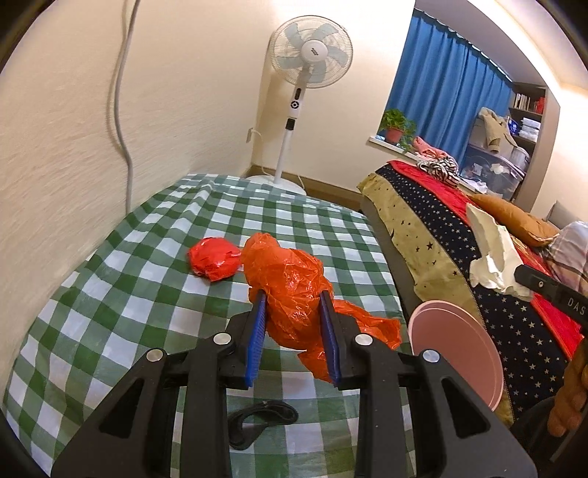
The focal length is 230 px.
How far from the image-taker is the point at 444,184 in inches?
33.59

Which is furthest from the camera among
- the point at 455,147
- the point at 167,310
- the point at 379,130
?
the point at 455,147

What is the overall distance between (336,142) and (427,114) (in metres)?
1.301

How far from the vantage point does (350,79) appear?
1169 mm

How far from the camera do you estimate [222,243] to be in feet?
0.973

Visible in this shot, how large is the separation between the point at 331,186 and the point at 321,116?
20.42 inches

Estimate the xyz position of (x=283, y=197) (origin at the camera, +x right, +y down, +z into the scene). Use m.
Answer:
(-0.026, -0.100, 0.522)

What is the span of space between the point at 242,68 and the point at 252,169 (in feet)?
2.879

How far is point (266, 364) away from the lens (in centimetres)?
20.5

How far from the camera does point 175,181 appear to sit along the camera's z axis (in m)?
0.485

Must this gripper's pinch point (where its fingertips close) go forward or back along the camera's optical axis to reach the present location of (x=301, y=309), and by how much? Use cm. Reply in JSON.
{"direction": "back", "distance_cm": 2.1}

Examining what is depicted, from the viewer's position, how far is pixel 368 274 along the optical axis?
0.366 meters

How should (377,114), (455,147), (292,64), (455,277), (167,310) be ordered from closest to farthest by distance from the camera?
(167,310)
(455,277)
(292,64)
(377,114)
(455,147)

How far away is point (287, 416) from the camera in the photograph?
14.8cm

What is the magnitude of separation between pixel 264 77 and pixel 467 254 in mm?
1257

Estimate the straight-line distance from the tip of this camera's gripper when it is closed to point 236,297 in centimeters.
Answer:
15.6

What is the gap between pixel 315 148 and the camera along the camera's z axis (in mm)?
1459

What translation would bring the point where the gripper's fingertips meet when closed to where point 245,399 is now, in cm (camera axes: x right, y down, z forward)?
(-4.4, 11.1, 3.7)

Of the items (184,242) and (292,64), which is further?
(292,64)

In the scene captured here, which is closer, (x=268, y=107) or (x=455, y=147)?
(x=268, y=107)

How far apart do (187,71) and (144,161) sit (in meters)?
0.213

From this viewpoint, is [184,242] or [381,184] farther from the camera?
[381,184]

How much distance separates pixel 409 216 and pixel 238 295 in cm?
68.2

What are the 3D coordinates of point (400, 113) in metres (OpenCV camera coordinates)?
(0.864, -1.036, 1.494)

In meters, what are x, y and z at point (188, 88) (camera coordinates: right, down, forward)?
(-0.232, -0.332, 0.374)

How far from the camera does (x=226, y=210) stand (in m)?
0.431

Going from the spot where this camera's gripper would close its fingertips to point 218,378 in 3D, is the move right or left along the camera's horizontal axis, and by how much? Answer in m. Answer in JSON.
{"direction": "left", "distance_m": 0.023}
